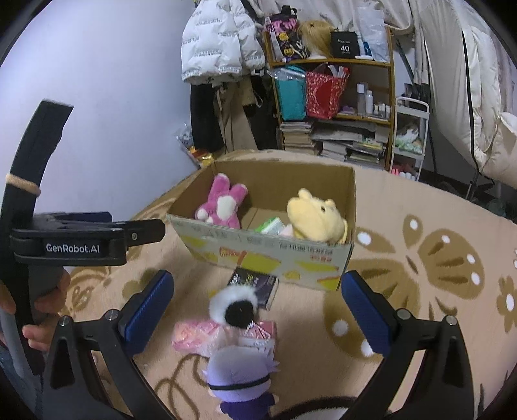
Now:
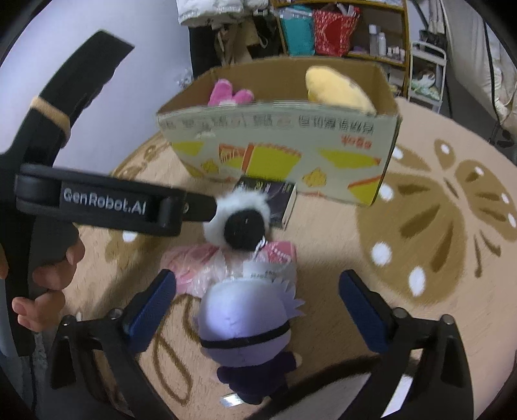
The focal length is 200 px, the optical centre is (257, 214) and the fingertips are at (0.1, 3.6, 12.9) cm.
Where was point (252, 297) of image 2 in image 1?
[244, 359]
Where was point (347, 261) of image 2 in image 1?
[313, 334]
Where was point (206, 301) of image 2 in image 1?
[212, 360]
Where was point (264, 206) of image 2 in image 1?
[253, 297]
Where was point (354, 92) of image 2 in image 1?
[324, 218]
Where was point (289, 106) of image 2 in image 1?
[272, 237]
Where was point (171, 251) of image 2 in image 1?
[183, 322]
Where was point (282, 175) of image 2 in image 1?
[268, 271]
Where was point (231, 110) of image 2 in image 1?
[231, 230]
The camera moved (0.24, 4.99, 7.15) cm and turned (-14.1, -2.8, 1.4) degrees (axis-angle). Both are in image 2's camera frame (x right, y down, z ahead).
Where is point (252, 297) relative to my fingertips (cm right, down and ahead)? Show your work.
Same point in image 1: (244, 359)
Lens distortion: too large to triangulate
Estimated depth ≈ 12.2 cm
Right of the camera ≈ -0.3 cm
Down from the camera ≈ 5.4 cm
Offset = (right, down, depth) − fingertips = (-0.3, 5.4, 12.2) − (0.1, 3.6, 12.9) = (-0.4, 1.8, -0.7) cm
Between the fingers? maybe
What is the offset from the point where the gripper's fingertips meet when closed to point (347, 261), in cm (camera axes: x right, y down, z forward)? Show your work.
Same point in image 1: (313, 334)
Lens distortion: too large to triangulate
Estimated depth ≈ 16.2 cm
Right of the camera ≈ 8.1 cm
Down from the camera ≈ 4.2 cm
Offset = (right, down, depth) − fingertips = (8.1, 4.2, 16.2) − (0.1, 3.6, 12.9) = (8.0, 0.6, 3.3) cm
Between the fingers? no
